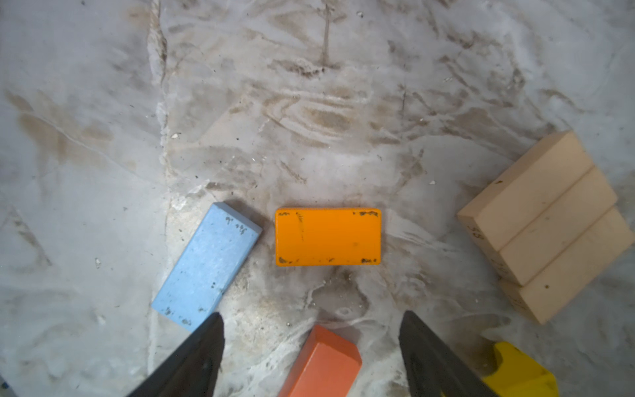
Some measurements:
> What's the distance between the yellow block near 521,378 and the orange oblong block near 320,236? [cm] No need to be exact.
13 cm
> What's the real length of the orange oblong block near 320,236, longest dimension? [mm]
57 mm
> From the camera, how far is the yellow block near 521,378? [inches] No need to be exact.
5 in
